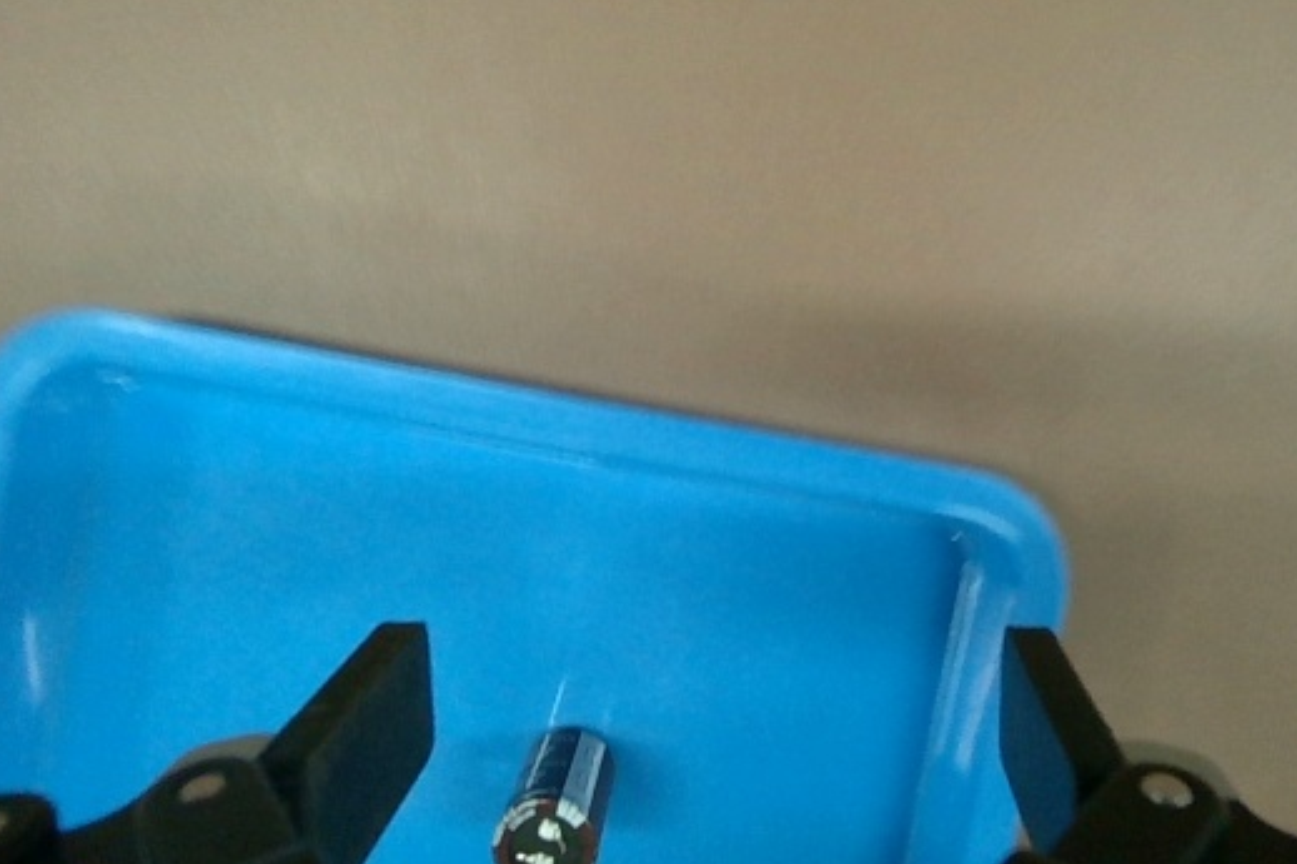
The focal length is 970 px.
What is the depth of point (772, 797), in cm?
32.9
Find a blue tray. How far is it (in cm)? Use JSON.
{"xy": [717, 529], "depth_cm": 32.4}
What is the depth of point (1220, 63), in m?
0.33
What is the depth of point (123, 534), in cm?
30.8
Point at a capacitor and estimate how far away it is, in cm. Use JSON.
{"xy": [552, 807], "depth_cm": 27.6}
